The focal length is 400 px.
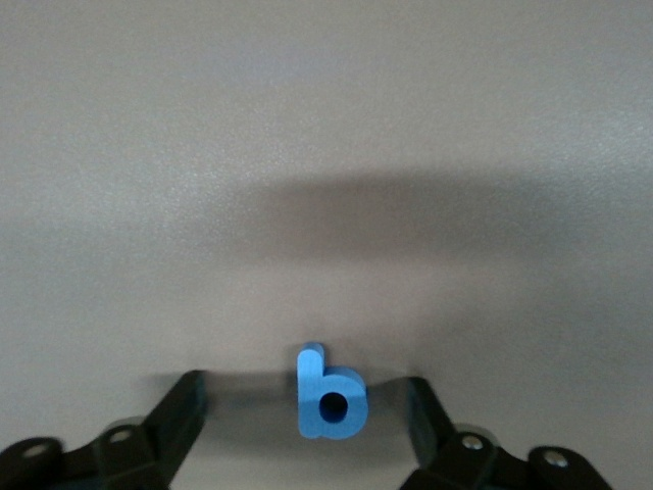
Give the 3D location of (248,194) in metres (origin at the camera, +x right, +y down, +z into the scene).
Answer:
(-0.029, -0.019, 0.140)

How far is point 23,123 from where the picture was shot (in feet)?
0.457

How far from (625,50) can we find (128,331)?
0.199 metres

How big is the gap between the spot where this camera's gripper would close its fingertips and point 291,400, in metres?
0.017

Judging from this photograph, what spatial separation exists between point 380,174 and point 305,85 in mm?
39

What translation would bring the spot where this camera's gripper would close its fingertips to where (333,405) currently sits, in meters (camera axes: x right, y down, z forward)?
(0.012, -0.003, -0.015)

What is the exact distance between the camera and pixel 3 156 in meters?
0.141

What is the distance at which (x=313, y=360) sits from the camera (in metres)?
0.139

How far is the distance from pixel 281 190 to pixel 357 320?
0.054 m

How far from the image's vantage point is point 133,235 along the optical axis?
14.3 cm

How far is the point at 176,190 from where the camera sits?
0.140 meters

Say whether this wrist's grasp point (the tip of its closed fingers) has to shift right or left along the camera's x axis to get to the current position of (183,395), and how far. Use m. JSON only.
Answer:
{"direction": "left", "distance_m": 0.040}

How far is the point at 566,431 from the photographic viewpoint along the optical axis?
14.6 centimetres

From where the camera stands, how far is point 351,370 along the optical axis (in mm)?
146

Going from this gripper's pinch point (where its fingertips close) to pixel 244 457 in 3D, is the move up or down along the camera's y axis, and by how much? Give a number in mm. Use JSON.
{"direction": "down", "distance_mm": 18}

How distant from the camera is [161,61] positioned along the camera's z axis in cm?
13.5

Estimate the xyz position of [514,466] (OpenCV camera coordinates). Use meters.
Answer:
(0.049, 0.057, 0.103)

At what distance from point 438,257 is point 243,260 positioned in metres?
0.069

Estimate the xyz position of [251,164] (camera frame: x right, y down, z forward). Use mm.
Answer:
(-27, -30, 138)

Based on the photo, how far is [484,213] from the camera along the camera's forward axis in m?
0.137

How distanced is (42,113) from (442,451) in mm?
169

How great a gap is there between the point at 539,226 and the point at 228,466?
0.480 ft
